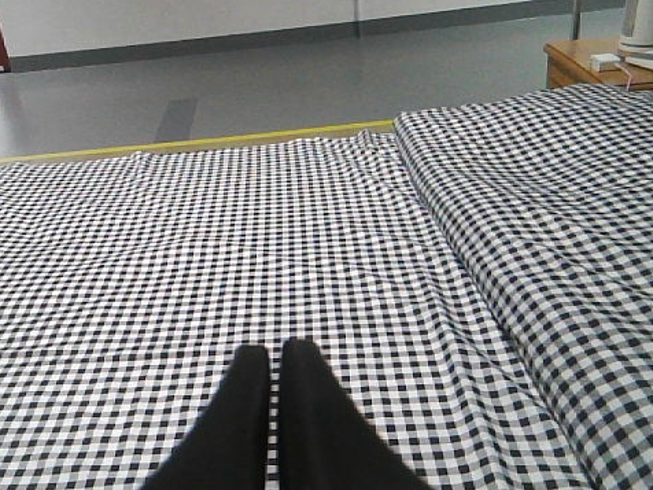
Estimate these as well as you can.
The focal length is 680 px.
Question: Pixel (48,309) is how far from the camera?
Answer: The camera is 97.8 cm from pixel (48,309).

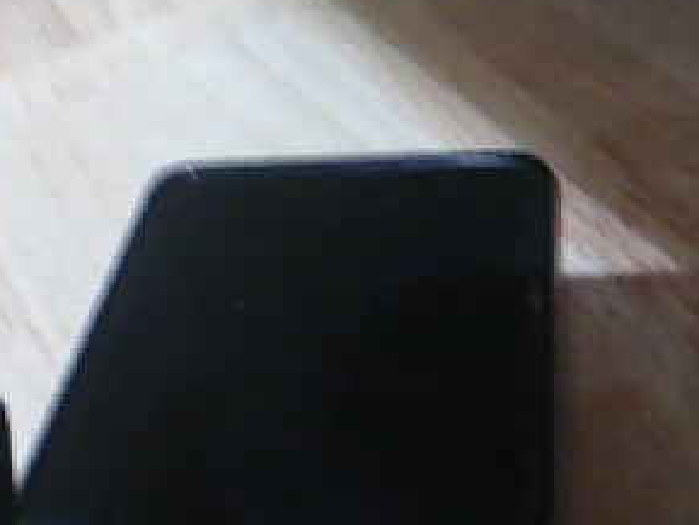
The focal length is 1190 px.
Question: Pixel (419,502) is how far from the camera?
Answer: The camera is 16.0 cm from pixel (419,502).

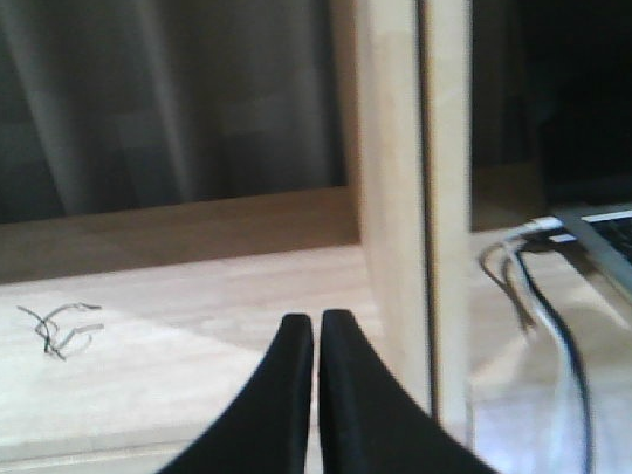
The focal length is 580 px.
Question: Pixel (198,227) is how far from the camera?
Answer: The camera is 55.7 cm from pixel (198,227).

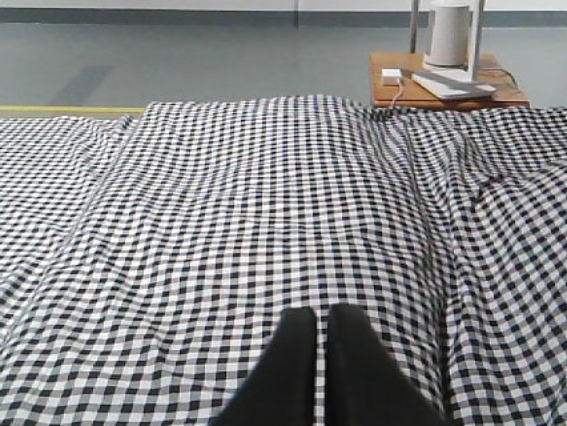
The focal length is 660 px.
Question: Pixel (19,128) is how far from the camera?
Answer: The camera is 154.0 cm from pixel (19,128).

